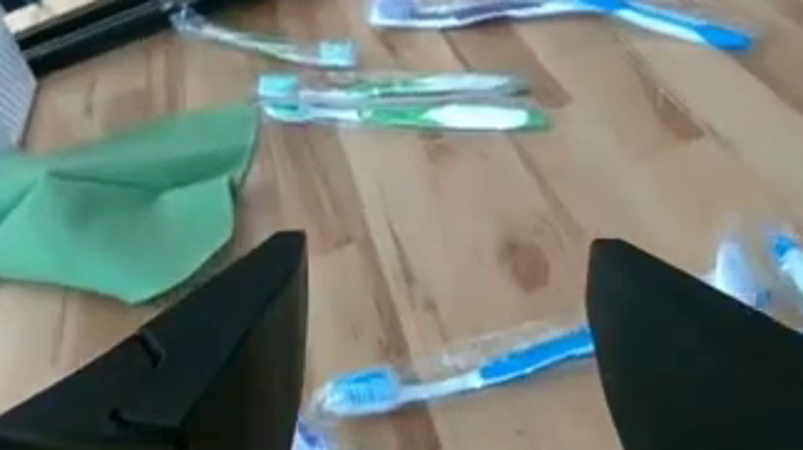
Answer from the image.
Along its own axes, the gripper should go toward the toothbrush @ <369, 391> by 16 mm left and 151 mm down.
The TCP must translate sideways to align with the green cloth @ <105, 215>, by 173 mm left.
The green cloth @ <105, 215> lies ahead of the gripper tips, along the gripper axis, by 330 mm.
